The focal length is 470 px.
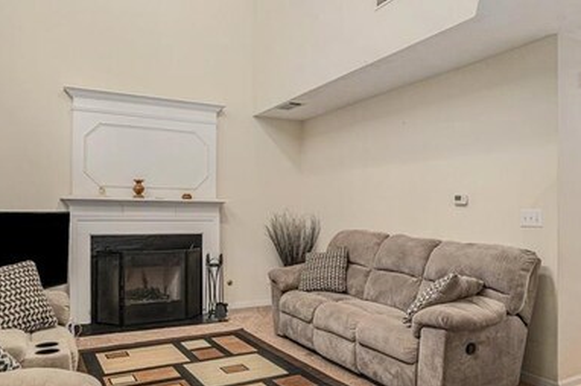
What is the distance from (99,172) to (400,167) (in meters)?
3.25

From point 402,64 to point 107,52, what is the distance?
11.2ft

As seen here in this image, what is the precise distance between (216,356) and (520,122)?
10.0 ft

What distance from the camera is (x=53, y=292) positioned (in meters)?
3.73

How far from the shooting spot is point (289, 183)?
21.2 feet

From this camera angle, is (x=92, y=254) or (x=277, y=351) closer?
(x=277, y=351)

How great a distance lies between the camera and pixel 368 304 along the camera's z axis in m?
3.95

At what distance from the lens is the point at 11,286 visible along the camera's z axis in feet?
10.7

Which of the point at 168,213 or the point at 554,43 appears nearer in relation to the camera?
the point at 554,43

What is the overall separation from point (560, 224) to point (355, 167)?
8.41 feet

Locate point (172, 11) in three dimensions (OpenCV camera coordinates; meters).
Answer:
(-1.39, -2.18, 5.86)

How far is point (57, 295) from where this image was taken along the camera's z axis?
3.63 m

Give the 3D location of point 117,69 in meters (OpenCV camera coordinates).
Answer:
(-1.93, -1.39, 5.54)

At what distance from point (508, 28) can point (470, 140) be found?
1020 mm

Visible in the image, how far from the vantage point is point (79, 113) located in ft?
17.4

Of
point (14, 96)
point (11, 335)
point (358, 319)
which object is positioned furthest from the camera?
point (14, 96)

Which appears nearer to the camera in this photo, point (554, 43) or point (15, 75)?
point (554, 43)

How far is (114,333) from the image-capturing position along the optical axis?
489 cm

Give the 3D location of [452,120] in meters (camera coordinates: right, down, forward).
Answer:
(1.42, -0.63, 4.05)

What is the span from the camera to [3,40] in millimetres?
5060

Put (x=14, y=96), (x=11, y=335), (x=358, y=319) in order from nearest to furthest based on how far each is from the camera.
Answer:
(x=11, y=335), (x=358, y=319), (x=14, y=96)

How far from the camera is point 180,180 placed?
5763mm

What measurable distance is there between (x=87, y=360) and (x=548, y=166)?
12.6 feet
